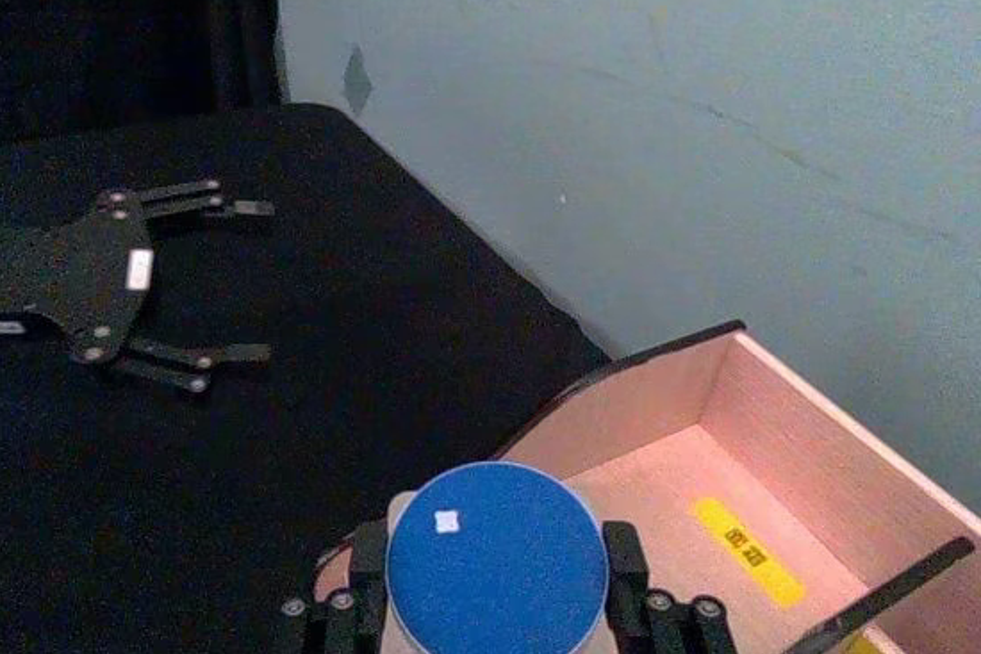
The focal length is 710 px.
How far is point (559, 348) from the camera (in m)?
0.48
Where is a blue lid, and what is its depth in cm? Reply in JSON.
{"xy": [494, 567], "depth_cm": 14.6}
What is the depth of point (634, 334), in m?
0.47
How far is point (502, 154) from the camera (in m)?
0.54
